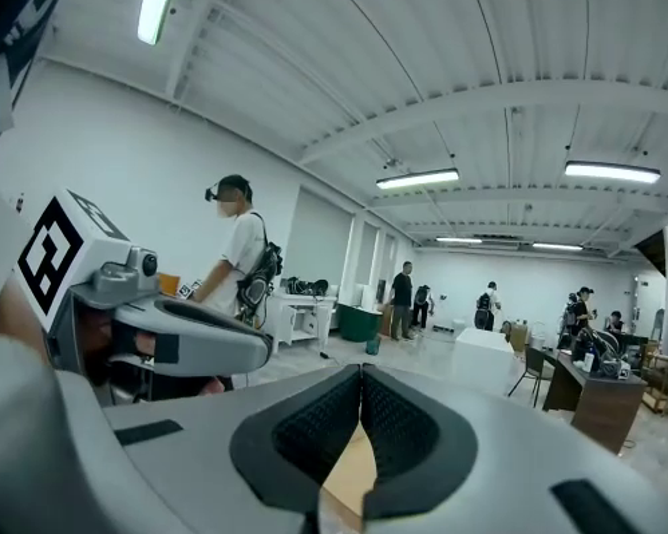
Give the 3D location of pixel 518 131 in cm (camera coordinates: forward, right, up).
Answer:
(130.5, 186.8, 142.3)

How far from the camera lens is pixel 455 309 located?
469.7cm

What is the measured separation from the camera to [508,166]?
73.97 inches

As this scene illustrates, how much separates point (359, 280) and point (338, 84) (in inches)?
146.96

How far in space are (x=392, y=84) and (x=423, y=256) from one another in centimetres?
465.5

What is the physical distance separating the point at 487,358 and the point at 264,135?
4024 millimetres

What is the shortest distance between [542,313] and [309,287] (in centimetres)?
540.3

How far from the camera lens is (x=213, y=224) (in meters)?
2.350

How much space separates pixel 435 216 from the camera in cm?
403.4

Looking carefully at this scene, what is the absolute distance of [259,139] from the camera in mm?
2343

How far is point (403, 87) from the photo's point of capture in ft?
4.562

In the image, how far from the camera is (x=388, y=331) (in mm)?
4321

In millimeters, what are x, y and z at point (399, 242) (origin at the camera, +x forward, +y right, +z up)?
(4944, 1679, 621)

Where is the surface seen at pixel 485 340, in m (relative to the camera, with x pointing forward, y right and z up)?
(2.239, 2.073, -1.057)

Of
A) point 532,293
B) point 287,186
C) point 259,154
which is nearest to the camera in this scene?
point 259,154

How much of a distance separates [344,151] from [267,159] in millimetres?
1128

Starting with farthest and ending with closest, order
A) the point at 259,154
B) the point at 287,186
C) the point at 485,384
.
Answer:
the point at 287,186 → the point at 259,154 → the point at 485,384

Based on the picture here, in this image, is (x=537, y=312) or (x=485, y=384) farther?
(x=537, y=312)

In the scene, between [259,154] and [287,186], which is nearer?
[259,154]

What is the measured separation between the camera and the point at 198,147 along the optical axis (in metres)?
2.053

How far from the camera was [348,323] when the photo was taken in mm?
3671

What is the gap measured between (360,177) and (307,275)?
1959mm

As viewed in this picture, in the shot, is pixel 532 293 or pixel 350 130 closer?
pixel 350 130
